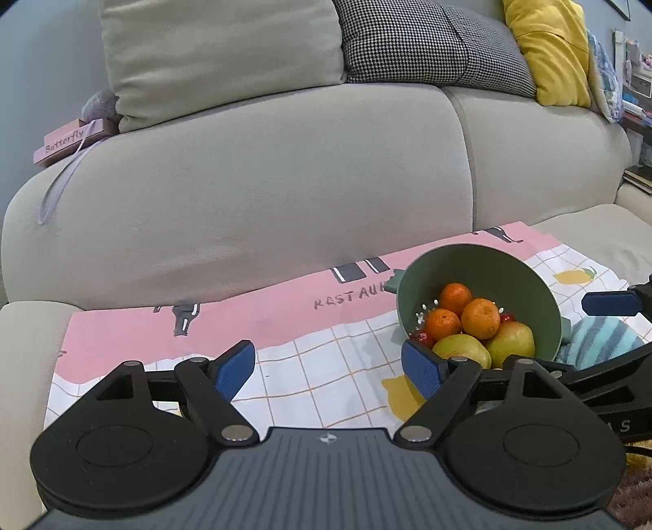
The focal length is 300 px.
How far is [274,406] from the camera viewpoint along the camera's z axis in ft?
0.99

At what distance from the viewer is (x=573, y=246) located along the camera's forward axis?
46.8 cm

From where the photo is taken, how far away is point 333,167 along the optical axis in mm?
450

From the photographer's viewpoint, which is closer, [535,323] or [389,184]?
[535,323]

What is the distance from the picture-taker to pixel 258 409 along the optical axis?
0.30 metres

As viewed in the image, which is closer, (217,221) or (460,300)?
(460,300)

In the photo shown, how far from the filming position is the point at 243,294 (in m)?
0.47

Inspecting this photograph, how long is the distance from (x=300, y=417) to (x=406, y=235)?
34.5cm

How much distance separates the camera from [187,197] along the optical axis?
410 millimetres

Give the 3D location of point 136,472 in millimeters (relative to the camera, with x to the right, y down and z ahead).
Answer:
(-38, 39, 41)

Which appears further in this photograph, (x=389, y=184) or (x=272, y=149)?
(x=389, y=184)

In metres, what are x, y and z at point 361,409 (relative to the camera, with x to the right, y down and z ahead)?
(0.034, 0.143, 0.296)

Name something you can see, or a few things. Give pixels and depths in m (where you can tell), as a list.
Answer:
- beige sofa (285, 184): 0.439 m
- yellow pillow (554, 53)
- bowl (469, 261): 0.361 m
- teal striped towel (603, 338)
- pink book (67, 143)
- houndstooth pillow (428, 45): 0.433 m

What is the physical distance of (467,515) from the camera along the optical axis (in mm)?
36

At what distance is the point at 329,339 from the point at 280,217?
19.9 centimetres

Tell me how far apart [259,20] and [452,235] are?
513 mm

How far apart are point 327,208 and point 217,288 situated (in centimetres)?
21.3

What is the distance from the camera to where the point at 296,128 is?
1.405ft
